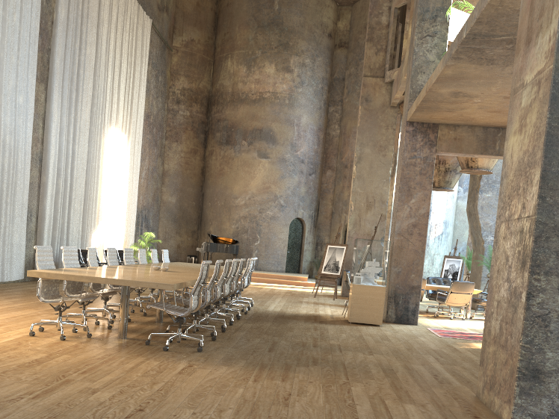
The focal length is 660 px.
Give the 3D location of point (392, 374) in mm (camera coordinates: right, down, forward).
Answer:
(1204, 1746, 6868)

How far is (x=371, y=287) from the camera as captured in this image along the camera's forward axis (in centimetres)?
1183

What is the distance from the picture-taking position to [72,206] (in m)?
17.0

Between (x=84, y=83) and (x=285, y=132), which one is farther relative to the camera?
(x=285, y=132)

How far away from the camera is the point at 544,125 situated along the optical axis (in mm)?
5186

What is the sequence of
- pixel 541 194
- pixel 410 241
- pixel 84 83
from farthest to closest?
1. pixel 84 83
2. pixel 410 241
3. pixel 541 194

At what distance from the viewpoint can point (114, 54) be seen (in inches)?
774

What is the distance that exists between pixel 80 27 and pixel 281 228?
12111mm

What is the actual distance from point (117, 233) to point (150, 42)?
7381 mm

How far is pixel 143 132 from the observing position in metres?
23.8

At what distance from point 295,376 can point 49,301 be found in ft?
9.65

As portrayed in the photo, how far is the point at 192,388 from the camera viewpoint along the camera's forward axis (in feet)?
17.4

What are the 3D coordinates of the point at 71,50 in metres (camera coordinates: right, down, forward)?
(-5.04, -3.82, 16.30)

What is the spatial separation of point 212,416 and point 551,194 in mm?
3015

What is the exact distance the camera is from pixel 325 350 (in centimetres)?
816

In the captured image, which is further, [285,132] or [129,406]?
[285,132]

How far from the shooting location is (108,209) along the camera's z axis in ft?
64.9

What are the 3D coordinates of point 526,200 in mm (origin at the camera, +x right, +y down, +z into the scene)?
(1957, -61, 5373)

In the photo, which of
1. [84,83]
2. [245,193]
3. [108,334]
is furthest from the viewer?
[245,193]

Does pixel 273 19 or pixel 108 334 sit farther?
pixel 273 19

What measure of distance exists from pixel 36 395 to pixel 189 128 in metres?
23.7

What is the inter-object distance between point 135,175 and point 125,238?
2.25 meters

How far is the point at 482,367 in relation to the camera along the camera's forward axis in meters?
6.02
